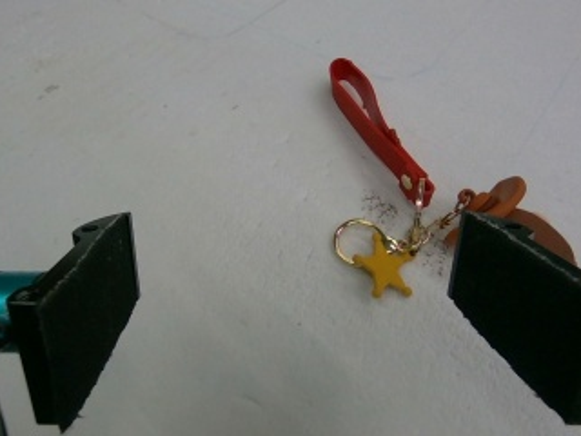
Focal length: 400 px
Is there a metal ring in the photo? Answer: Yes, there is.
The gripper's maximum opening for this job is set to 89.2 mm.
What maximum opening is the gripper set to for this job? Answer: The gripper's maximum opening is set to 89.2 mm.
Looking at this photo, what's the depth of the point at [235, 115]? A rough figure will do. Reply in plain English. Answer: The scene depth at the point at [235, 115] is 237 mm.
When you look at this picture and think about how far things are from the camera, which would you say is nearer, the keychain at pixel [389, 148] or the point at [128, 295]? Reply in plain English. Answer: Looking at the keychain at pixel [389, 148] and the point at [128, 295], the camera sits closer to the point at [128, 295].
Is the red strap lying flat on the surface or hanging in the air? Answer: The red strap is lying on the surface.
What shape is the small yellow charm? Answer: The yellow charm is shaped like a star.
